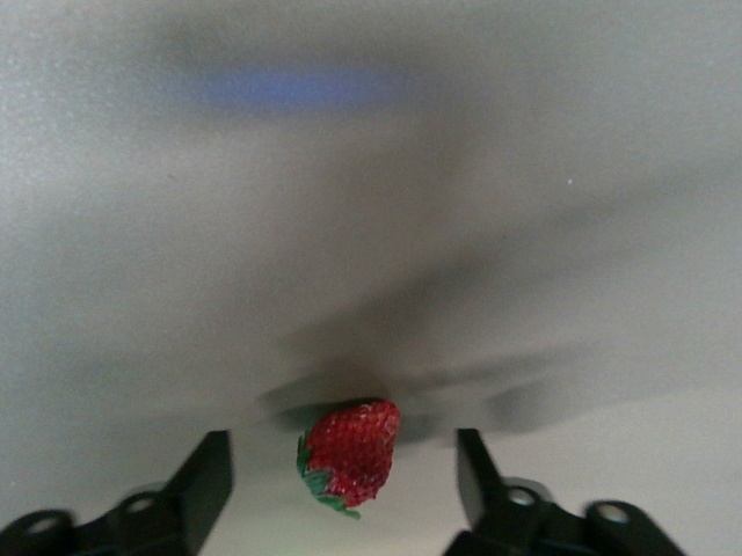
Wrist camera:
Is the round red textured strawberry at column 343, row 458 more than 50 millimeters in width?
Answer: no
